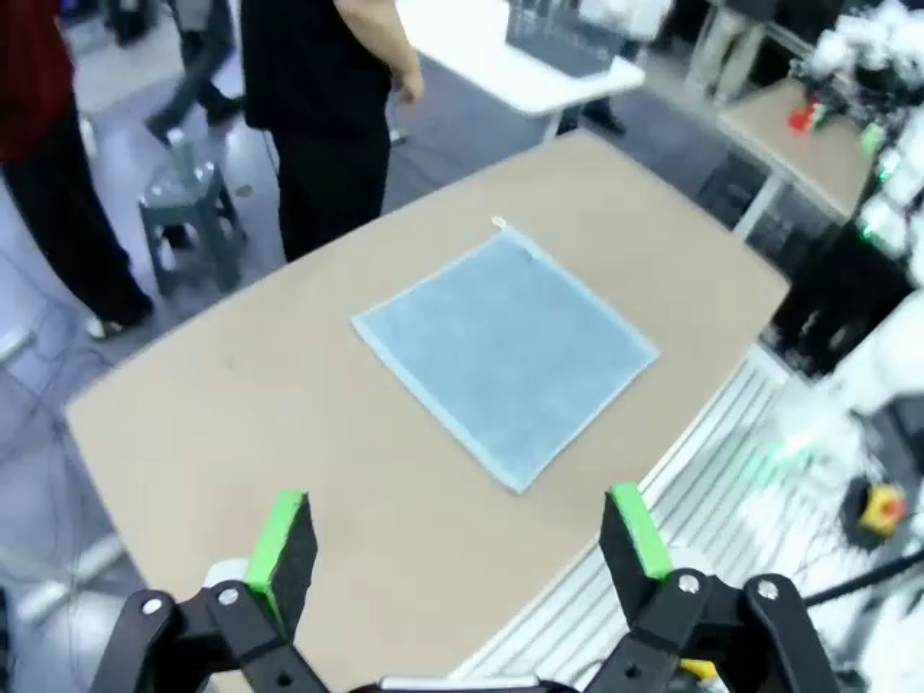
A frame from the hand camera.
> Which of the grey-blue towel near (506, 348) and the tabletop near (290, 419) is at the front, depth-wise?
The tabletop is closest.
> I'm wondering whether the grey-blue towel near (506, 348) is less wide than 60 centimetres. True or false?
True.
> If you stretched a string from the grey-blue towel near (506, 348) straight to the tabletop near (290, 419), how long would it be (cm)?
Roughly 31.6 centimetres in a straight line.
